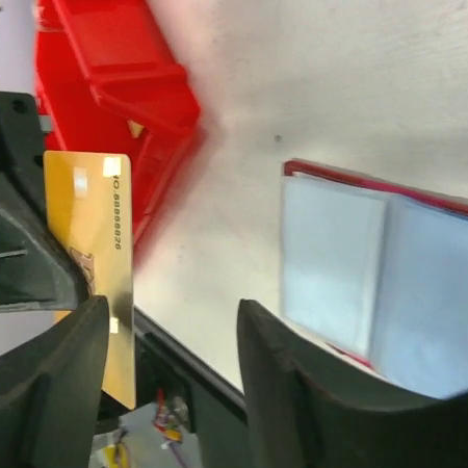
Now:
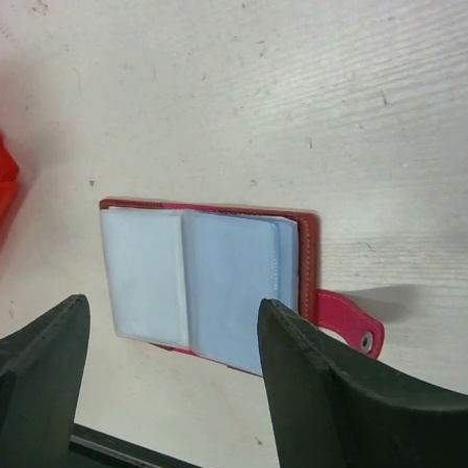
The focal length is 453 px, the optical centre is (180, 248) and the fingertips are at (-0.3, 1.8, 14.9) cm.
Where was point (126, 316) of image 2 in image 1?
[295, 302]
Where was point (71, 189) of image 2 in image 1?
[253, 142]
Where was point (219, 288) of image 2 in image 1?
[424, 308]
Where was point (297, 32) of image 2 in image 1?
out of view
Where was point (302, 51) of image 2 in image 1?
out of view
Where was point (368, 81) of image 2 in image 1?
out of view
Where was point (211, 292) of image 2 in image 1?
[410, 309]
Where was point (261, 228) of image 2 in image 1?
out of view
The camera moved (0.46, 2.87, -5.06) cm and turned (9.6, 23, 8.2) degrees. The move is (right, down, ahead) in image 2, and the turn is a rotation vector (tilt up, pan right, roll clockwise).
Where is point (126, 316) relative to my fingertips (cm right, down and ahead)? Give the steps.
In image 1: (295, 302)
Lens distortion: small
Corrected for the turn = (295, 302) rotated by (-9.6, -23, -8.2) degrees = (123, 376)
Disparity in y = 376 - 316 = 60 px
Pixels from centre = 376 - 248 = 128 px
Depth = (focal length * move down - pixels from centre * move ahead) / disparity = (453 * 2.87 - 128 * (-5.06)) / 60 = (1300.11 - (-647.68)) / 60 = 1947.79 / 60 = 32.5 cm
Right of the camera = (x - centre x) * depth / focal length = (126 - 180) * 32.5 / 453 = -3.9 cm
Down from the camera = (y - centre y) * depth / focal length = (316 - 248) * 32.5 / 453 = 4.9 cm
Offset = (right, down, depth) - fingertips = (-3.9, 4.9, 32.5) - (-0.3, 1.8, 14.9) = (-3.6, 3.1, 17.6) cm
Between the fingers? no
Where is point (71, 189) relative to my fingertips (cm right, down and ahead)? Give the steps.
In image 1: (253, 142)
Lens distortion: small
Corrected for the turn = (253, 142) rotated by (-9.6, -23, -8.2) degrees = (58, 223)
Disparity in y = 223 - 189 = 34 px
Pixels from centre = 223 - 248 = -25 px
Depth = (focal length * move down - pixels from centre * move ahead) / disparity = (453 * 2.87 - (-25) * (-5.06)) / 34 = (1300.11 - 126.5) / 34 = 1173.61 / 34 = 34.5 cm
Right of the camera = (x - centre x) * depth / focal length = (71 - 180) * 34.5 / 453 = -8.3 cm
Down from the camera = (y - centre y) * depth / focal length = (189 - 248) * 34.5 / 453 = -4.5 cm
Offset = (right, down, depth) - fingertips = (-8.3, -4.5, 34.5) - (-0.3, 1.8, 14.9) = (-8.0, -6.3, 19.6) cm
Between the fingers? no
